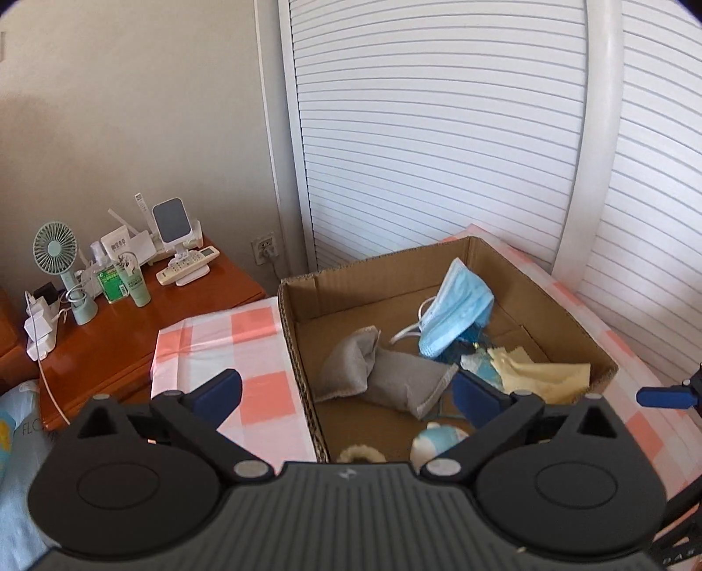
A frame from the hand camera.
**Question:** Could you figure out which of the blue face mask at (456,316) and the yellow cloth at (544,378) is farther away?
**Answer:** the blue face mask

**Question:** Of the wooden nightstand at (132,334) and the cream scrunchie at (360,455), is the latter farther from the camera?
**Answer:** no

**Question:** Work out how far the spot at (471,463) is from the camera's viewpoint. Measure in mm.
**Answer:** ~62 mm

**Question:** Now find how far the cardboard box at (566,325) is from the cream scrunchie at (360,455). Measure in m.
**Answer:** ~0.226 m

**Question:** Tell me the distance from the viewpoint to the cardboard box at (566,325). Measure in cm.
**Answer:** ~26.7 cm

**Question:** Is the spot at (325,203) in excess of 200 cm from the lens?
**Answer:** no

